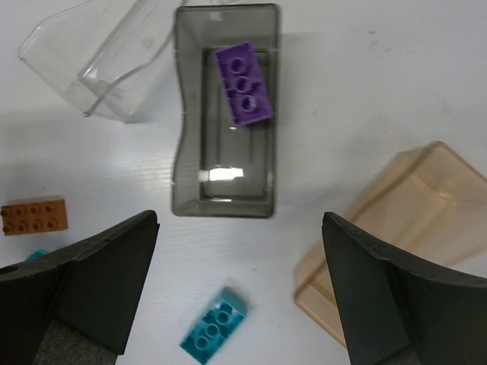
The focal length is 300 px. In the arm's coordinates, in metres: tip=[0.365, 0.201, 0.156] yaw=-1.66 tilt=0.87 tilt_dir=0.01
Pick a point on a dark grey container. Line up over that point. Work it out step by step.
Dark grey container: at (183, 152)
Where the gripper would land: (261, 199)
Gap right in the image ≈ -0.059 m
Gap up in the image ≈ 0.041 m
Image right, in the arm's axes = (cos(yaw), sin(yaw)) = (cos(-1.66), sin(-1.66)) = (-0.089, -0.996)
Image up, in the arm's axes = (-sin(yaw), cos(yaw)) = (0.996, -0.089)
Move = gap right × image right + gap up × image up = -0.059 × (-0.089, -0.996) + 0.041 × (0.996, -0.089) = (0.046, 0.055) m
New position = tip + move = (0.365, 0.201) + (0.046, 0.055) = (0.411, 0.256) m
Distance to move = √(0.046² + 0.055²) = 0.072 m
Lined up before moving (within 0.02 m)? 0.072 ≥ 0.02, so no
